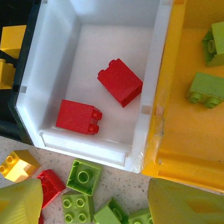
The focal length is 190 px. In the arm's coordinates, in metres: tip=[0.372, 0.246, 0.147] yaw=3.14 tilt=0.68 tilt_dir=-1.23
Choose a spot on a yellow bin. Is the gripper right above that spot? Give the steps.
Yellow bin: at (183, 131)
Going straight down, the gripper lands at: (121, 169)
Error right in the picture ~ 0.066 m
Error up in the picture ~ 0.037 m
Picture right, in the arm's axes = (cos(yaw), sin(yaw)) = (cos(3.14), sin(3.14)) = (-1.000, 0.002)
Picture up, in the arm's axes = (-sin(yaw), cos(yaw)) = (-0.002, -1.000)
Move = error right * picture right + error up * picture up = 0.066 * (-1.000, 0.002) + 0.037 * (-0.002, -1.000) = (-0.066, -0.037) m
Target = tip + move = (0.372, 0.246) + (-0.066, -0.037) = (0.306, 0.209) m
Distance to move = sqrt((-0.066)**2 + (-0.037)**2) = 0.076 m
Lined up (within 0.02 m)? 0.076 >= 0.02, so no
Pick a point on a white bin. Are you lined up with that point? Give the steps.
White bin: at (82, 142)
Going straight down, the gripper lands at: (121, 169)
Error right in the picture ~ -0.036 m
Error up in the picture ~ 0.027 m
Picture right, in the arm's axes = (cos(yaw), sin(yaw)) = (cos(3.14), sin(3.14)) = (-1.000, 0.002)
Picture up, in the arm's axes = (-sin(yaw), cos(yaw)) = (-0.002, -1.000)
Move = error right * picture right + error up * picture up = -0.036 * (-1.000, 0.002) + 0.027 * (-0.002, -1.000) = (0.036, -0.027) m
Target = tip + move = (0.372, 0.246) + (0.036, -0.027) = (0.408, 0.219) m
Distance to move = sqrt(0.036**2 + (-0.027)**2) = 0.045 m
Lined up (within 0.02 m)? 0.045 >= 0.02, so no
